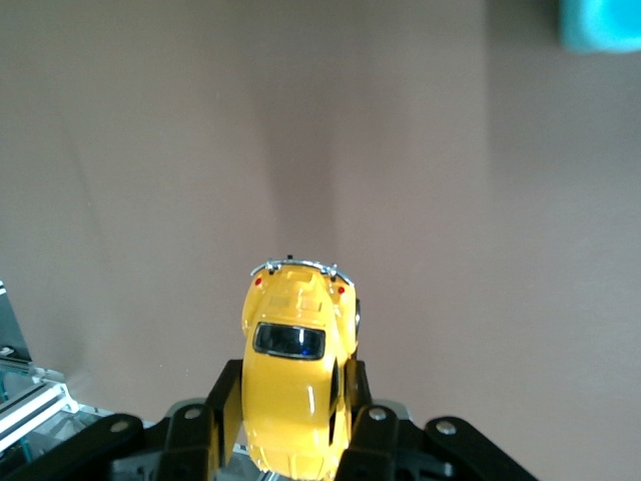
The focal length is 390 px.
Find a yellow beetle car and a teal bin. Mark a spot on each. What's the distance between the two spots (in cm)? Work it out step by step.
Yellow beetle car: pixel (301, 316), depth: about 13.8 cm
Teal bin: pixel (595, 25), depth: about 13.3 cm
Offset in the image plane: about 14.4 cm
Depth offset = 13.8 - 13.3 = 0.5 cm
Total distance = sqrt(offset in the image plane^2 + depth offset^2) = sqrt(14.4^2 + 0.5^2) = 14.4 cm
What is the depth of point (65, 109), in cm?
36.8
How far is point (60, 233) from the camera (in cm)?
42.8
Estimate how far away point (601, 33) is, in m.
0.13
